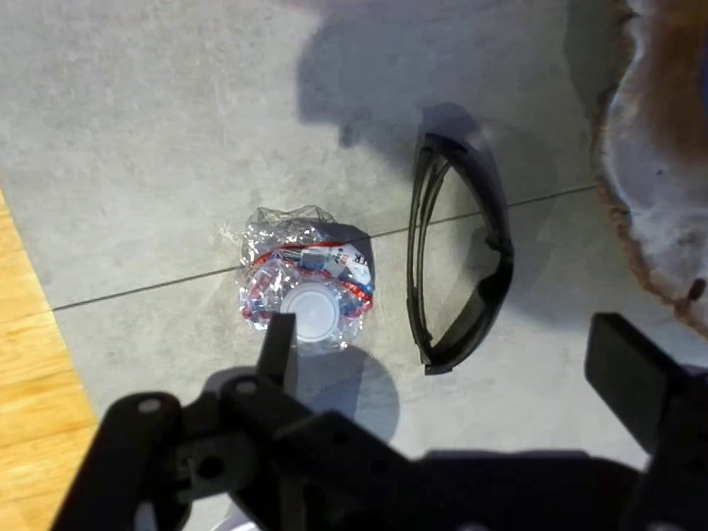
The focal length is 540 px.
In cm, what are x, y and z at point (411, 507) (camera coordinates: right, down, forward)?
(0.8, 3.3, 7.4)

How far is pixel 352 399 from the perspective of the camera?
0.34 meters

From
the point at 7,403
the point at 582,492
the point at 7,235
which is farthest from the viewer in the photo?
the point at 7,403

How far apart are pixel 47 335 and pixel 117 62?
1038 mm

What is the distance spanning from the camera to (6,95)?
277 mm

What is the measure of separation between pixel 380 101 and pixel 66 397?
1.16 metres

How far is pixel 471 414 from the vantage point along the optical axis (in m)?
0.34

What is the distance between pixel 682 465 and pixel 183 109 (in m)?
0.27

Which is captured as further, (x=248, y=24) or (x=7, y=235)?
(x=7, y=235)

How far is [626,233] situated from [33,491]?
141.5 centimetres

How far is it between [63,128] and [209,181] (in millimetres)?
80

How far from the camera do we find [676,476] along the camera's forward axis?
81 mm

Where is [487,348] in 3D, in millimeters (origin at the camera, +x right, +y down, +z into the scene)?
(81, 51, 332)

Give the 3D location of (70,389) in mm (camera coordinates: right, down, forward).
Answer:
(-620, 270, 1167)

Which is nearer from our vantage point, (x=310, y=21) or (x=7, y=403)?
(x=310, y=21)

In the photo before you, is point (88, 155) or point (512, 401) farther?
point (512, 401)

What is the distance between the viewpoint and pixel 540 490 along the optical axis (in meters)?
0.09

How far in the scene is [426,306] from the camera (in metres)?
0.32

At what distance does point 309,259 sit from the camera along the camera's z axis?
0.939 ft

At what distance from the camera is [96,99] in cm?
27.9

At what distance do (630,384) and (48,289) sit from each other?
0.30 meters

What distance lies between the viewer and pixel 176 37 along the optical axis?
10.76 inches

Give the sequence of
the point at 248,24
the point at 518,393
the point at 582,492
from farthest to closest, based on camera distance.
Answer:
the point at 518,393, the point at 248,24, the point at 582,492
